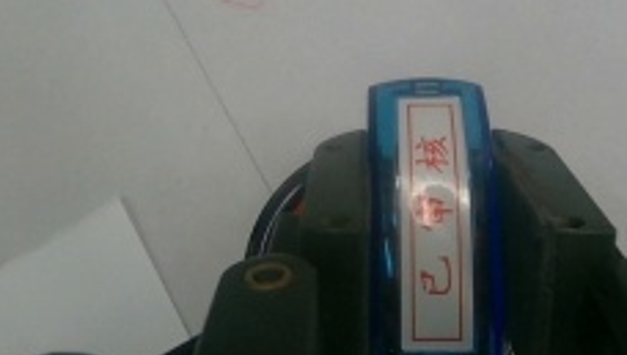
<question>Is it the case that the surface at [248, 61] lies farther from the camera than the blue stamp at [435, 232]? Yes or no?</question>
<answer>yes</answer>
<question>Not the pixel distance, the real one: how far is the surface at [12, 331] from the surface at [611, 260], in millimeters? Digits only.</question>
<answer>146</answer>
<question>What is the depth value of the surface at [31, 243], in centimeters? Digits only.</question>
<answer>16.9</answer>
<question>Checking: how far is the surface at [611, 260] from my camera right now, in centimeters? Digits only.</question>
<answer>7.1</answer>
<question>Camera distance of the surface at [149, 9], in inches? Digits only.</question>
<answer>7.7</answer>
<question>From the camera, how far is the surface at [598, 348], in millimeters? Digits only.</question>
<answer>71</answer>
